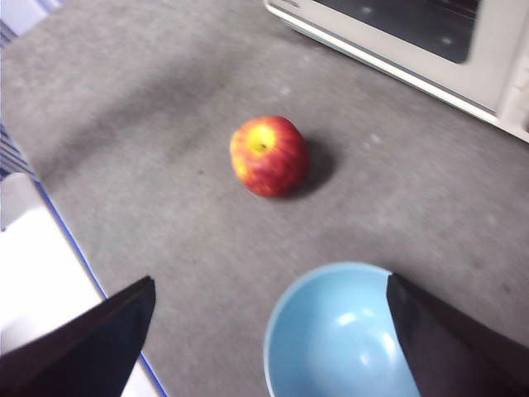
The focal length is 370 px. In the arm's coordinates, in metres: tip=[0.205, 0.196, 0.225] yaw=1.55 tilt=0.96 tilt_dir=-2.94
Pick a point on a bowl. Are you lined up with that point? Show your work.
Bowl: pixel (339, 332)
Spot straight below the gripper: (345, 368)
Gap right in the image ≈ -0.002 m
Gap up in the image ≈ 0.025 m
Image right, in the arm's axes = (cos(yaw), sin(yaw)) = (cos(1.55), sin(1.55)) = (0.021, 1.000)
Image up, in the arm's axes = (-sin(yaw), cos(yaw)) = (-1.000, 0.021)
Move = gap right × image right + gap up × image up = -0.002 × (0.021, 1.000) + 0.025 × (-1.000, 0.021) = (-0.025, -0.001) m
Target = tip + move = (0.205, 0.196) + (-0.025, -0.001) = (0.180, 0.195) m
Distance to move = √((-0.025)² + (-0.001)²) = 0.025 m
Lined up (within 0.02 m)? 0.025 ≥ 0.02, so no
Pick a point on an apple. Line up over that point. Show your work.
Apple: pixel (269, 156)
Spot straight below the gripper: (345, 368)
Gap right in the image ≈ -0.043 m
Gap up in the image ≈ 0.161 m
Image right, in the arm's axes = (cos(yaw), sin(yaw)) = (cos(1.55), sin(1.55)) = (0.021, 1.000)
Image up, in the arm's axes = (-sin(yaw), cos(yaw)) = (-1.000, 0.021)
Move = gap right × image right + gap up × image up = -0.043 × (0.021, 1.000) + 0.161 × (-1.000, 0.021) = (-0.162, -0.040) m
Target = tip + move = (0.205, 0.196) + (-0.162, -0.040) = (0.043, 0.156) m
Distance to move = √((-0.162)² + (-0.040)²) = 0.167 m
Already lined up (within 0.02 m)? 0.167 ≥ 0.02, so no
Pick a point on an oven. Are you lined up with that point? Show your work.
Oven: pixel (430, 42)
Spot straight below the gripper: (345, 368)
Gap right in the image ≈ 0.101 m
Gap up in the image ≈ 0.234 m
Image right, in the arm's axes = (cos(yaw), sin(yaw)) = (cos(1.55), sin(1.55)) = (0.021, 1.000)
Image up, in the arm's axes = (-sin(yaw), cos(yaw)) = (-1.000, 0.021)
Move = gap right × image right + gap up × image up = 0.101 × (0.021, 1.000) + 0.234 × (-1.000, 0.021) = (-0.232, 0.106) m
Target = tip + move = (0.205, 0.196) + (-0.232, 0.106) = (-0.027, 0.302) m
Distance to move = √((-0.232)² + 0.106²) = 0.255 m
Lined up (within 0.02 m)? 0.255 ≥ 0.02, so no
